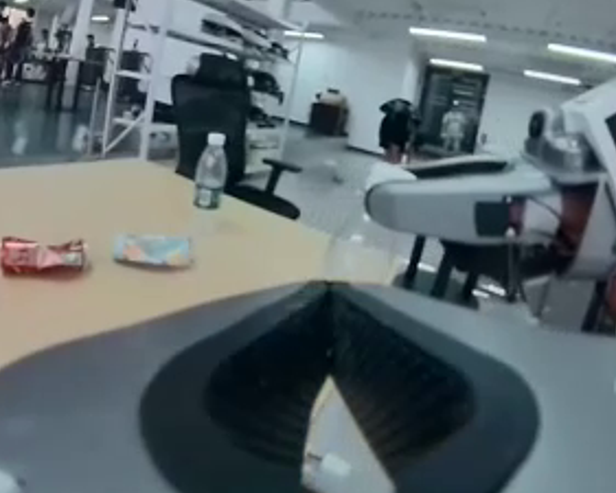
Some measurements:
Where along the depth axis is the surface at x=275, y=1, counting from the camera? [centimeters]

Approximately 325.6 cm.

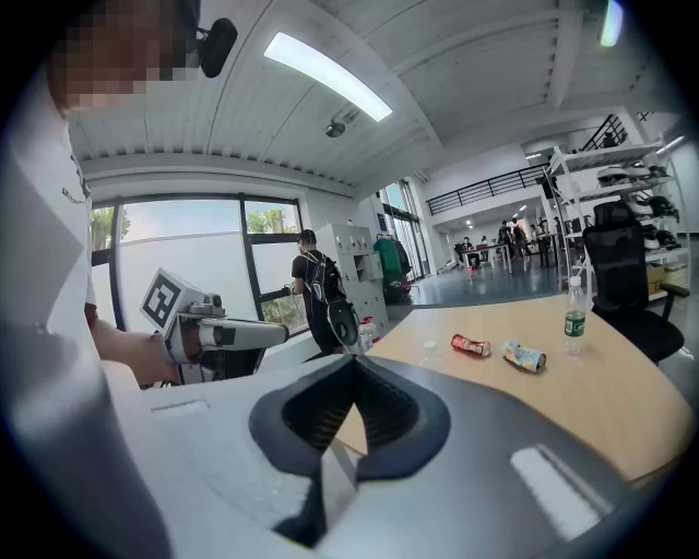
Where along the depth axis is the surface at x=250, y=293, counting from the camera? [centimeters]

Approximately 201.5 cm.

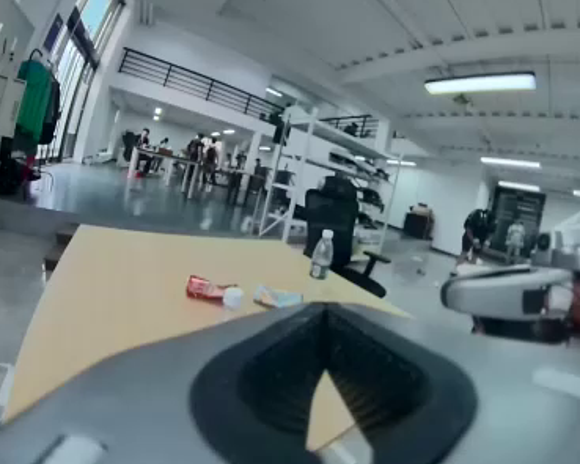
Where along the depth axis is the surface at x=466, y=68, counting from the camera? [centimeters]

Approximately 182.4 cm.

